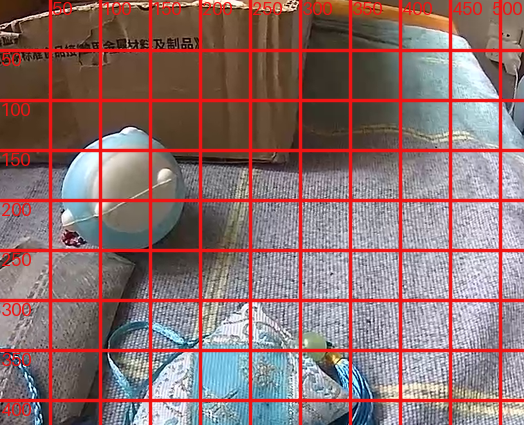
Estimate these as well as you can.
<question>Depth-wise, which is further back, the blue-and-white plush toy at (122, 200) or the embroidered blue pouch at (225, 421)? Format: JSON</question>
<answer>{"answer": "blue-and-white plush toy"}</answer>
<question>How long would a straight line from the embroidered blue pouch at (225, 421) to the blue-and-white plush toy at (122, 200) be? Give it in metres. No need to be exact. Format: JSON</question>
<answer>{"answer_m": 0.09}</answer>
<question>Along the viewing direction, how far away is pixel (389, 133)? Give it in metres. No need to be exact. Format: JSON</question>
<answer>{"answer_m": 0.26}</answer>
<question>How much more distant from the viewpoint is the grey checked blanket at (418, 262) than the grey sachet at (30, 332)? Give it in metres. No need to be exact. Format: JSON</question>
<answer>{"answer_m": 0.05}</answer>
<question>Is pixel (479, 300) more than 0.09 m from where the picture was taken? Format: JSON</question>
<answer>{"answer": true}</answer>
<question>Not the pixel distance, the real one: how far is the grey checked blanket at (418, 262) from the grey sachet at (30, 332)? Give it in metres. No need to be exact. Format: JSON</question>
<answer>{"answer_m": 0.14}</answer>
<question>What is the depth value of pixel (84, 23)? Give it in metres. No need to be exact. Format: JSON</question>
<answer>{"answer_m": 0.19}</answer>
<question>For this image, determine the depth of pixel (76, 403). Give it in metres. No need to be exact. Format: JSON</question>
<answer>{"answer_m": 0.14}</answer>
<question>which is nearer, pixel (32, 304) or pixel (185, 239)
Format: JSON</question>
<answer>{"answer": "pixel (32, 304)"}</answer>
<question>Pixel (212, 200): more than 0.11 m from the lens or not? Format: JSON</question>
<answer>{"answer": true}</answer>
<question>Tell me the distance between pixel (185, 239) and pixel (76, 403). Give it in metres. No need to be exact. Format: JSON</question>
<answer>{"answer_m": 0.08}</answer>
